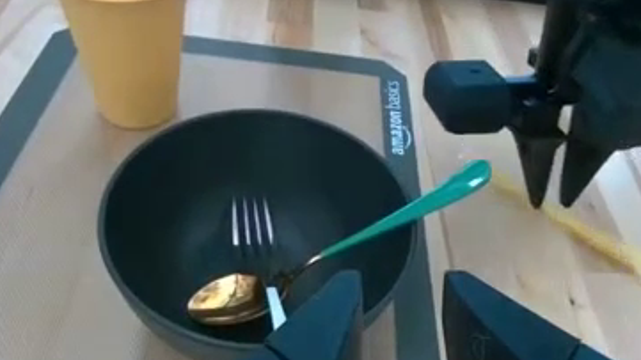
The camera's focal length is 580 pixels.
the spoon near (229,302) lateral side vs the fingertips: left
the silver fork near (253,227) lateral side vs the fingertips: left
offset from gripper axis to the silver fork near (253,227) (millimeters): left: 71, down: 76
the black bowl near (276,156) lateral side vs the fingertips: left
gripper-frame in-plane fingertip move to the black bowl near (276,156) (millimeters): left: 58, down: 38
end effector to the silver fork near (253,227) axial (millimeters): 218
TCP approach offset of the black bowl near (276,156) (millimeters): 236
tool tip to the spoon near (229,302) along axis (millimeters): 168
